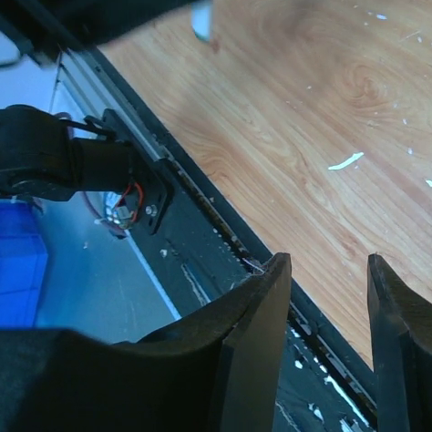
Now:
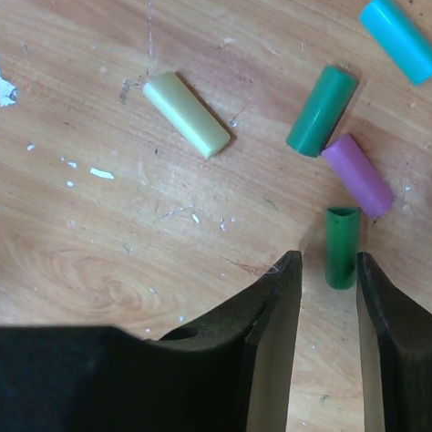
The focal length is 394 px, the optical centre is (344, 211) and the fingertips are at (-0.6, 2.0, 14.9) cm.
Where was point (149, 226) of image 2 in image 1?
[395, 45]
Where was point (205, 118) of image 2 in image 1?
out of view
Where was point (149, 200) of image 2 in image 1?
[399, 29]
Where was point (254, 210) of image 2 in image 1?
out of view
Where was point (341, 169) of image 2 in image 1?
out of view
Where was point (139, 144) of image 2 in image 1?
out of view
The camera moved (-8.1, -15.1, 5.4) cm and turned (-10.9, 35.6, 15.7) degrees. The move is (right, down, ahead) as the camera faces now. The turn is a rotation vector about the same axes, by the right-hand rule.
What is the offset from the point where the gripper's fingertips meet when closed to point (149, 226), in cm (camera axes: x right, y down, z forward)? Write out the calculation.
Same point in image 1: (395, 45)
Lens distortion: small
Corrected for the turn = (395, 45) rotated by (10.9, -35.6, -15.7) degrees = (45, -65)
Disparity in y = -65 - 226 = -291 px
Pixels from centre = -65 - 211 = -276 px
Depth = (focal length × move down - pixels from centre × move ahead) / disparity = (394 × (-15.1) - (-276) × 5.4) / (-291) = (-5949.4 - (-1490.4)) / (-291) = -4459 / (-291) = 15.3 cm
Right of the camera = (x - centre x) × depth / focal length = (149 - 344) × 15.3 / 394 = -7.6 cm
Down from the camera = (y - centre y) × depth / focal length = (226 - 211) × 15.3 / 394 = 0.6 cm
Offset = (right, down, depth) - fingertips = (-7.6, 0.6, 15.3) - (-0.6, 2.0, 14.9) = (-7.0, -1.4, 0.4) cm
Is that point where the fingertips would close? no
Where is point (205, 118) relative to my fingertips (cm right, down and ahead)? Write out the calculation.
Same point in image 1: out of view, so can't triangulate
Depth by eye ≈ 13.5 cm
Right of the camera = (x - centre x) × depth / focal length = (205 - 344) × 13.5 / 394 = -4.8 cm
Down from the camera = (y - centre y) × depth / focal length = (118 - 211) × 13.5 / 394 = -3.2 cm
Offset = (right, down, depth) - fingertips = (-4.8, -3.2, 13.5) - (-0.6, 2.0, 14.9) = (-4.2, -5.2, -1.4) cm
Is that point where the fingertips would close? no
